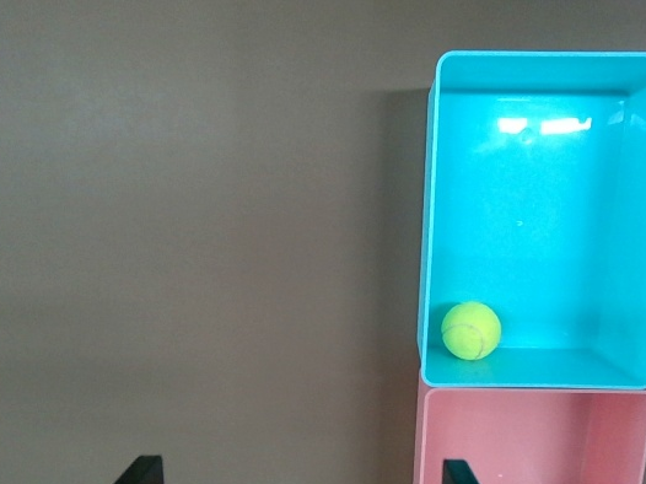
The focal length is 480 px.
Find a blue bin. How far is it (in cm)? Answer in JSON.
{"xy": [558, 162], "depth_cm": 53.3}
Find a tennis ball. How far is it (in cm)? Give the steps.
Location: (470, 324)
Endpoints: (441, 330), (500, 330)
Size in pixels = 500 − 441 = 59 px
Physical size ≈ 6.4 cm
Depth = focal length × physical size / size in pixels = 480 × 6.4 / 59 = 52.1 cm
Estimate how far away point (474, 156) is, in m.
0.533
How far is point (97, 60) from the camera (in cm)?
51.9
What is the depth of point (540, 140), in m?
0.528
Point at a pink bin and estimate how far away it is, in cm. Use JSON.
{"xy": [554, 455], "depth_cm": 60.2}
